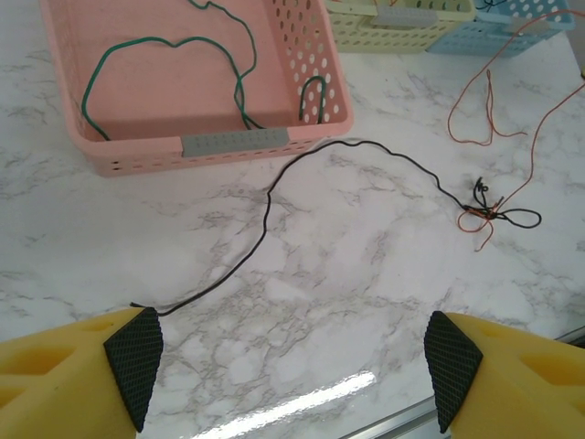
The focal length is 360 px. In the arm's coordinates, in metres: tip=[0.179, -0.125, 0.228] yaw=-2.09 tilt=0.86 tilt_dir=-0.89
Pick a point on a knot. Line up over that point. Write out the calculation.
Knot: at (491, 217)
Going straight down, the gripper lands at: (189, 320)
Error right in the image: about 0.358 m
Error up in the image: about 0.130 m
Image right, in the arm's axes = (cos(yaw), sin(yaw)) = (cos(-2.09), sin(-2.09)) = (-0.496, -0.868)
Image up, in the arm's axes = (-sin(yaw), cos(yaw)) = (0.868, -0.496)
Move = error right * image right + error up * image up = 0.358 * (-0.496, -0.868) + 0.130 * (0.868, -0.496) = (-0.065, -0.375) m
Target = tip + move = (0.179, -0.125) + (-0.065, -0.375) = (0.114, -0.500) m
Length of the move = sqrt((-0.065)^2 + (-0.375)^2) = 0.381 m
Lined up already (within 0.02 m)? 0.381 >= 0.02, so no
